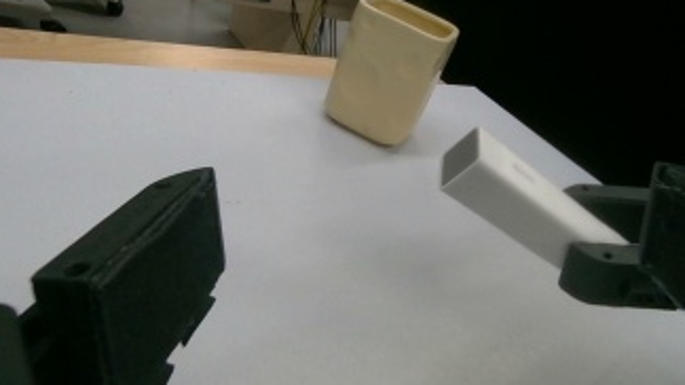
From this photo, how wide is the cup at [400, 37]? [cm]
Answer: Approx. 8.4 centimeters.
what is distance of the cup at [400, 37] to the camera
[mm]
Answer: Approx. 363 millimeters.
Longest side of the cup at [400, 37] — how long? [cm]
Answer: Approx. 12.9 centimeters.
